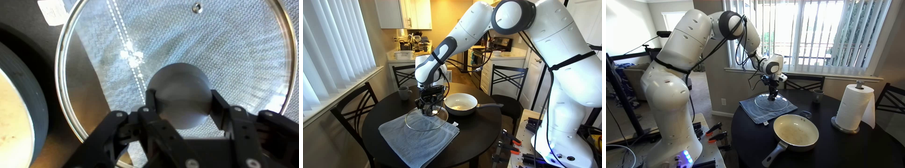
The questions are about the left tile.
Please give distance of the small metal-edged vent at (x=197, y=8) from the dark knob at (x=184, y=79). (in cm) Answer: 14.5 cm
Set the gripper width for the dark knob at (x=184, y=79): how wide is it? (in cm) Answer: 5.3 cm
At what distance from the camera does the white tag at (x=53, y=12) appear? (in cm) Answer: 23.6 cm
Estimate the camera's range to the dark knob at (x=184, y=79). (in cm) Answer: 14.7 cm
